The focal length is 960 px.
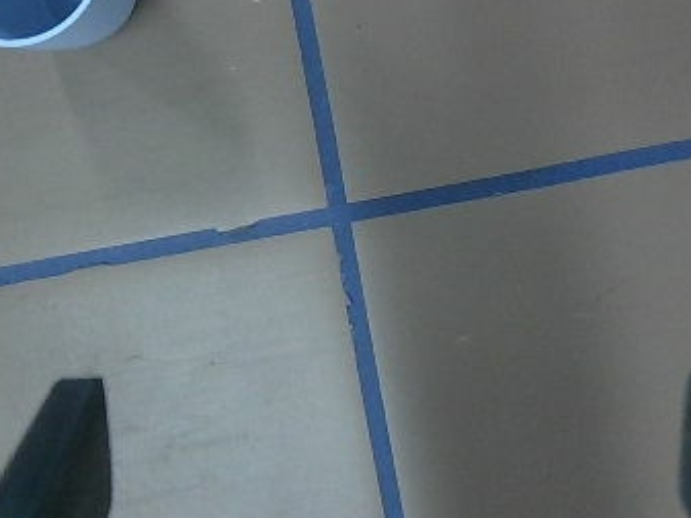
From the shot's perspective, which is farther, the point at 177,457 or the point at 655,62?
the point at 177,457

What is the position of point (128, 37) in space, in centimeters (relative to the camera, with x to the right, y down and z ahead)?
(-11.0, -11.2, 47.6)

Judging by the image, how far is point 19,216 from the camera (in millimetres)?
490

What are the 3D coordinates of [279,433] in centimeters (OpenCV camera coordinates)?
(-3.4, 8.9, 50.1)

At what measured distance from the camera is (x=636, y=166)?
0.475m

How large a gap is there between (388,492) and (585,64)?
0.238m

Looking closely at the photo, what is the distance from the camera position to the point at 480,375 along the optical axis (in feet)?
1.617

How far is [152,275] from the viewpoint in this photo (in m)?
0.492

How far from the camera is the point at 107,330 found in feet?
1.629

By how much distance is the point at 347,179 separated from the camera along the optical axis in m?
0.481

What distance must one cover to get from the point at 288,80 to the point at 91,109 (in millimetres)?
102

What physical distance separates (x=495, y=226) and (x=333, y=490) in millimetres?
158

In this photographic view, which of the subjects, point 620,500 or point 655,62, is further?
point 620,500

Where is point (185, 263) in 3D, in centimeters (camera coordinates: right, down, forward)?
(-8.2, 0.2, 49.0)

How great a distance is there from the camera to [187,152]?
482mm

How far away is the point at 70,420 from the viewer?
0.432 ft

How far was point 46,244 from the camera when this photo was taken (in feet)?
1.612

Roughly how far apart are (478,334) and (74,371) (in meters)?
0.208

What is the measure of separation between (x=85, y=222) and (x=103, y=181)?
23 millimetres

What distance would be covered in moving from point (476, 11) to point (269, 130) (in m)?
0.119

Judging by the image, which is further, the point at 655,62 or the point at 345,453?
the point at 345,453
